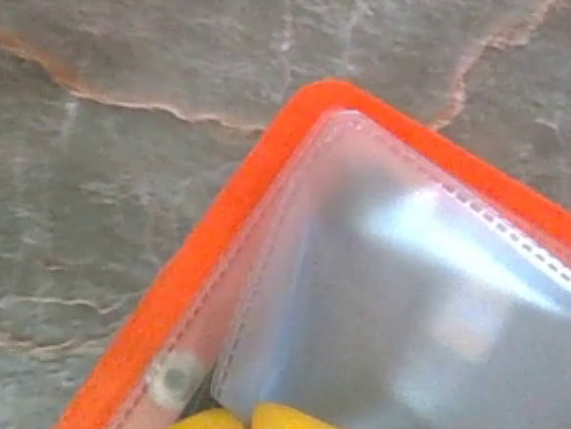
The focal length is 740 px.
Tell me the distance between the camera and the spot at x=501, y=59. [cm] about 11.7 cm
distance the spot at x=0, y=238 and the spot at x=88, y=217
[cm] about 1.4 cm
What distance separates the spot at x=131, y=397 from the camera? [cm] about 11.1 cm
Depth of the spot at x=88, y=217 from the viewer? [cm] about 11.6 cm
